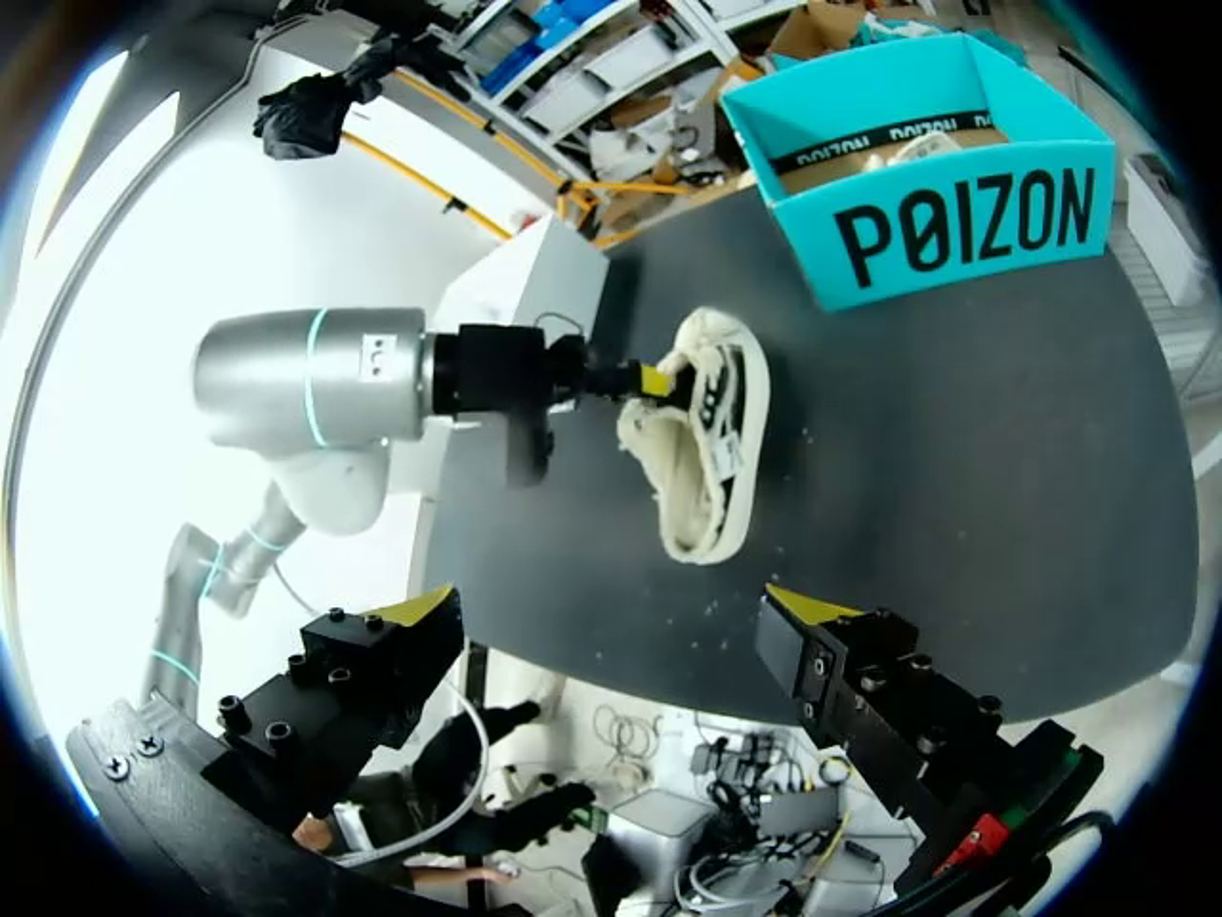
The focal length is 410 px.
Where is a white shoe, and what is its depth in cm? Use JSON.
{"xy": [715, 342], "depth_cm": 37.4}
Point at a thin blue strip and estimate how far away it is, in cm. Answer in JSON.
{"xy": [316, 325], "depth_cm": 19.9}
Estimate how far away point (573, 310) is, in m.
0.59
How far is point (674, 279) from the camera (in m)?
0.53
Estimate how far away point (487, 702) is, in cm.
155.6
